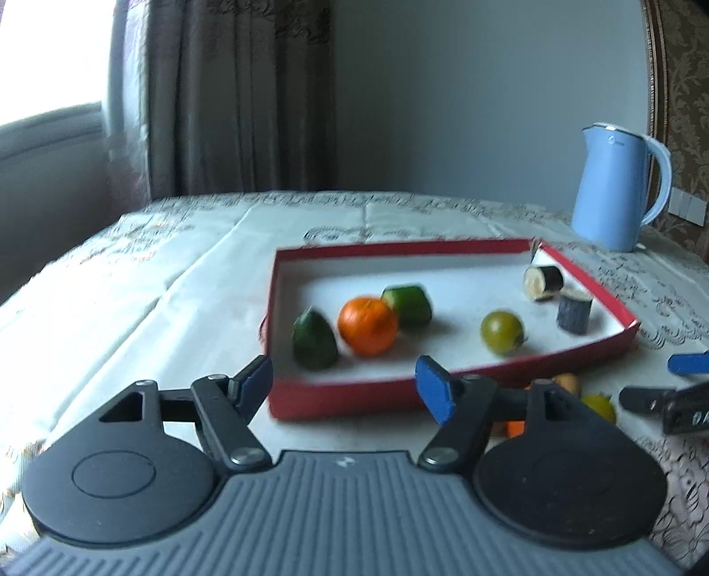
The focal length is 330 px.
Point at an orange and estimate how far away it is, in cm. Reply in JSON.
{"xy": [368, 324], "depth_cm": 21.9}
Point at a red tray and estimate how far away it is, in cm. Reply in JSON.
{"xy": [469, 278], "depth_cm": 34.0}
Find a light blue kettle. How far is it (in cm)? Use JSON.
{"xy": [611, 200], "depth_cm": 43.8}
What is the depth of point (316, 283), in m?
0.325
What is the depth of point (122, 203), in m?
0.678
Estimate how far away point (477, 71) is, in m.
0.945
